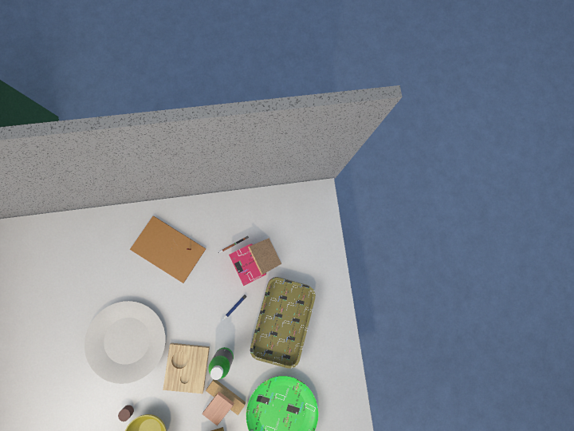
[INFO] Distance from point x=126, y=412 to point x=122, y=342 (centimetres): 18.3
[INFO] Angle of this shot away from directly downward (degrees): 8
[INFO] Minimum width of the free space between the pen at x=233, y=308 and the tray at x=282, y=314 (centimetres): 5.0
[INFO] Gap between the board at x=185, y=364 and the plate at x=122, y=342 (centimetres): 1.3
